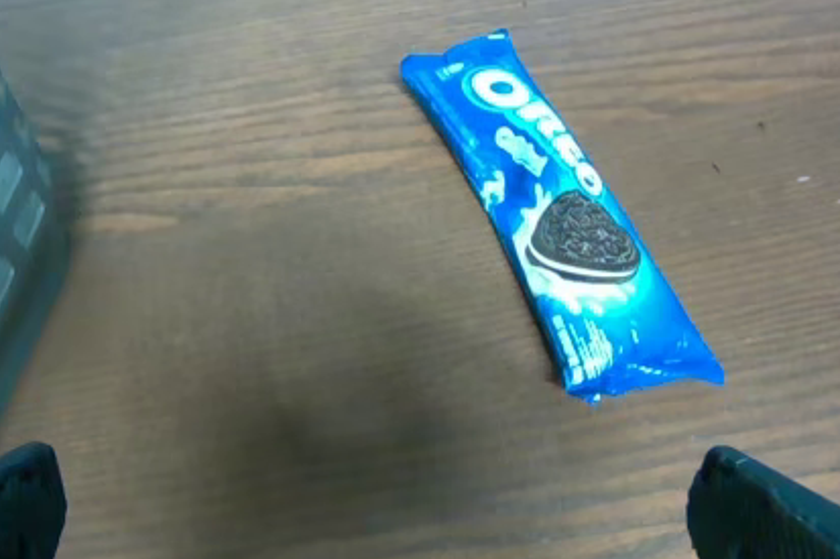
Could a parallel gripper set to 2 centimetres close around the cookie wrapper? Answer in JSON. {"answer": false}
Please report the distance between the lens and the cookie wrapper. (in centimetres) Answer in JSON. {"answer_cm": 24.2}
